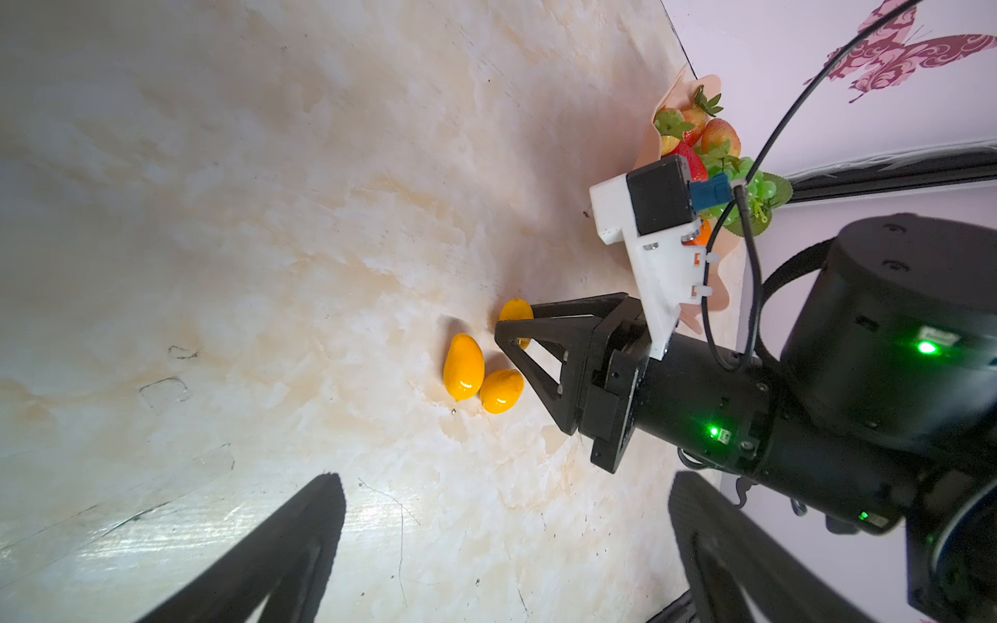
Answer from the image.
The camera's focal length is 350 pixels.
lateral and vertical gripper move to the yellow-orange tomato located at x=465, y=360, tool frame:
Left: 2.2 centimeters, down: 4.0 centimeters.
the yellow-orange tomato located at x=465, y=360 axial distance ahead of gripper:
11.4 centimeters.
